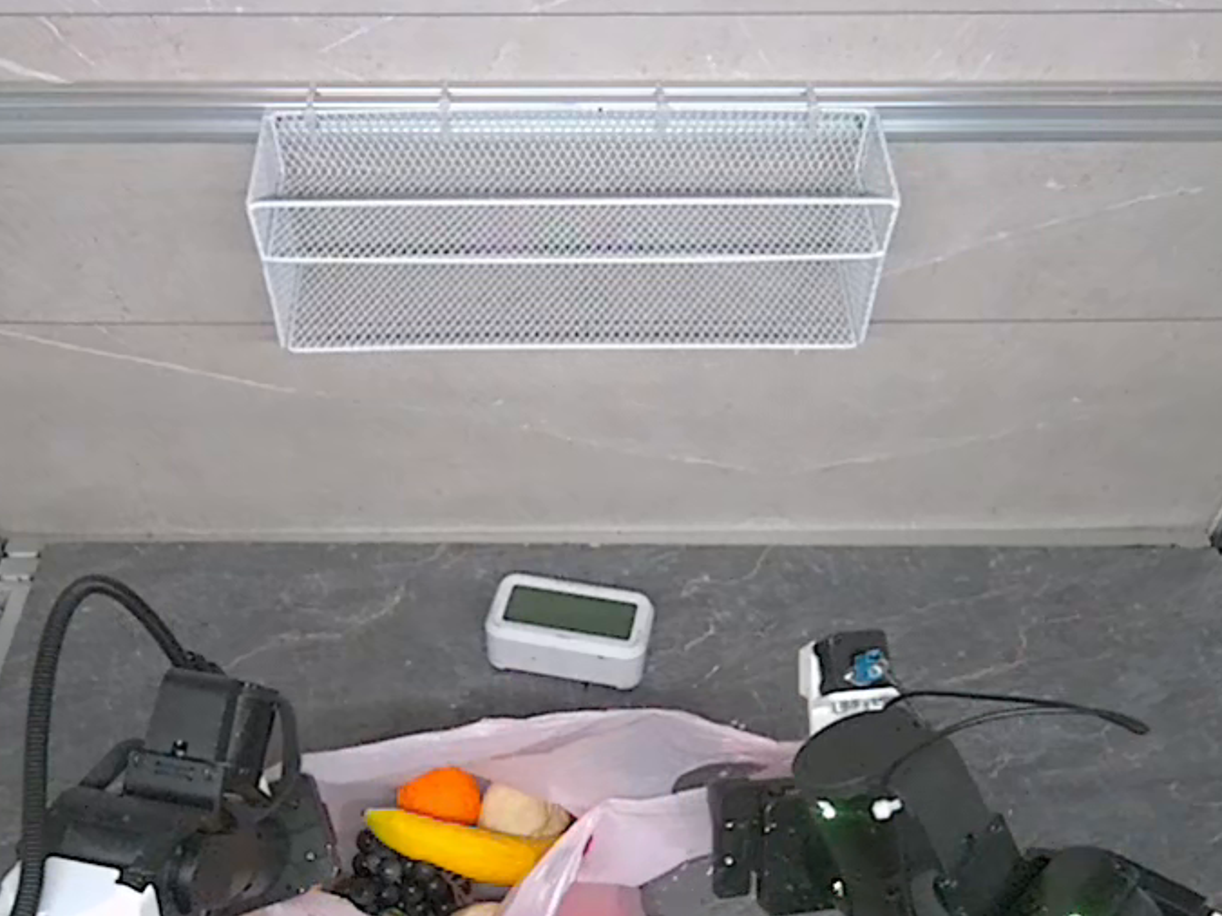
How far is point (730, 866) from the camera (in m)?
0.696
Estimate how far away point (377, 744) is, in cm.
83.5
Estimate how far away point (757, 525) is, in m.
1.263
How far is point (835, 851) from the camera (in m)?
0.583
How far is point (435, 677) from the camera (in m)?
1.135
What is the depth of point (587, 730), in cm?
89.1
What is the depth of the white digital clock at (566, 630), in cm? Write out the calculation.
True span ≈ 13.9 cm
Edges: (484, 616), (647, 644)
Apparent span = √((647 − 484)² + (644 − 616)²) = 165 px
Focal length ≈ 1320 px
Distance = focal length × true span / apparent span = 1320 × 13.9 / 165 = 111.2 cm
